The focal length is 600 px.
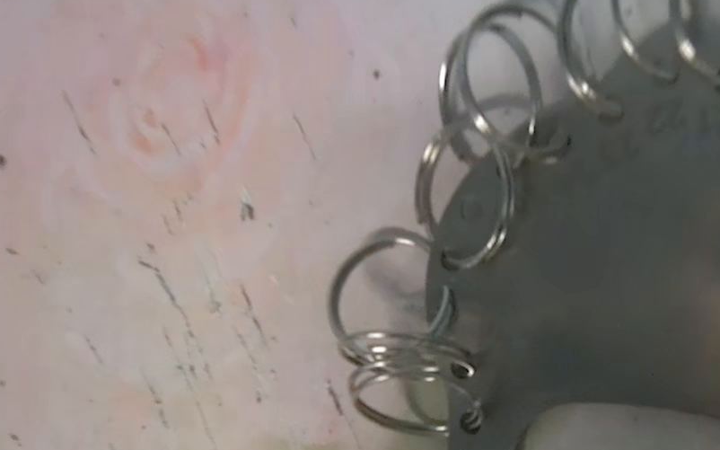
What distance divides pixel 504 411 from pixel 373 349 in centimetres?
3.0

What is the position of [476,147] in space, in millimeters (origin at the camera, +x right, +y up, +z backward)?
(22, 13, -115)

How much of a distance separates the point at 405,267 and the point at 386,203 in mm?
12

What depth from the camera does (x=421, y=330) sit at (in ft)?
0.388

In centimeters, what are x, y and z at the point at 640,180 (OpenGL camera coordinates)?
(4.6, 0.8, -9.6)

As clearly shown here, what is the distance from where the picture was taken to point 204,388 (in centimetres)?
14.9

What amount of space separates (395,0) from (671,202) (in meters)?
0.063

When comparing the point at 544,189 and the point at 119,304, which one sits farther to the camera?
the point at 119,304

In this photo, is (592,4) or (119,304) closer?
(592,4)

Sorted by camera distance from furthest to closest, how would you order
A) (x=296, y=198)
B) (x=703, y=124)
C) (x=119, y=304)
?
(x=119, y=304) > (x=296, y=198) > (x=703, y=124)

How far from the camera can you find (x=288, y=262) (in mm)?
137

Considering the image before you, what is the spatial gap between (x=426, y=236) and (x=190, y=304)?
0.198 feet

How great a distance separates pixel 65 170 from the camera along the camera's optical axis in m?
0.175

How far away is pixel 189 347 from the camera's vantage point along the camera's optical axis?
0.151m

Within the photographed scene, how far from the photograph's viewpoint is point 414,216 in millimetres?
121

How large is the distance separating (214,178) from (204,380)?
0.136 feet

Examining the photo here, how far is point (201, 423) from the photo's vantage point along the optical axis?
0.149 meters

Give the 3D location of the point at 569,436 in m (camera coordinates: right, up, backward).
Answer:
(0.036, -0.035, -0.099)

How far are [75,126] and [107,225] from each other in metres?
0.023

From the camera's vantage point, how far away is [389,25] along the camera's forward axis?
127 mm

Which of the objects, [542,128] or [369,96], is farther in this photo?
[369,96]

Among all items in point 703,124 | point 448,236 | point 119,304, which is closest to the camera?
point 703,124

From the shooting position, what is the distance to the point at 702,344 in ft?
0.287
